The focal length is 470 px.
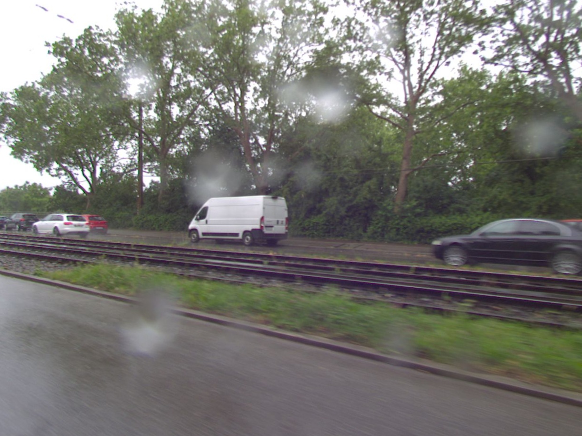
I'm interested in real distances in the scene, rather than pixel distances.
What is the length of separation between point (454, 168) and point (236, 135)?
15.7 m

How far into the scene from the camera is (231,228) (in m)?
24.0

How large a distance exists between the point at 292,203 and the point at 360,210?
4.14 m

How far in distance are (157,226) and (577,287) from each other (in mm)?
33455

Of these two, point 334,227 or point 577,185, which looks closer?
point 577,185

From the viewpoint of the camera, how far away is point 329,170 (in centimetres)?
2882

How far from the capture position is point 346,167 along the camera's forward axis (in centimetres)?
2927

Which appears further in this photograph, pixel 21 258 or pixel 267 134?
pixel 267 134

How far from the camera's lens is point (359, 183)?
2745cm

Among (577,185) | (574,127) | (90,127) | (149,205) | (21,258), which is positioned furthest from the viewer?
(149,205)

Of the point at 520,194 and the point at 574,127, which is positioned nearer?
the point at 520,194

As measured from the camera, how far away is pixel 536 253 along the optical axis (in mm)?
12268

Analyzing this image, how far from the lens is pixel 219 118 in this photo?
111 feet

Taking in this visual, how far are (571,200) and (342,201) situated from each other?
11.5 m

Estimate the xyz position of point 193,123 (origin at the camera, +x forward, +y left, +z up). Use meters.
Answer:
(38.80, 8.11, 7.61)

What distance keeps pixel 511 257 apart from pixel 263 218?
495 inches

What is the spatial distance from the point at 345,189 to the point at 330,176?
167cm

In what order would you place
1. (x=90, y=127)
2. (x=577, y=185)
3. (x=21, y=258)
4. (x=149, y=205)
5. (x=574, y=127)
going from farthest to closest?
(x=149, y=205) → (x=90, y=127) → (x=574, y=127) → (x=577, y=185) → (x=21, y=258)

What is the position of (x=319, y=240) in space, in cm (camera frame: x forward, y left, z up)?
(2752, -165, -126)

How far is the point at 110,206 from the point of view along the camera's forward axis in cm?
4524

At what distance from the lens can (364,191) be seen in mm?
26564

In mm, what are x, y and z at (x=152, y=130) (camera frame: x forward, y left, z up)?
(41181, 12146, 7528)

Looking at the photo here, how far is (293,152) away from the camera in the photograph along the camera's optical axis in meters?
34.1
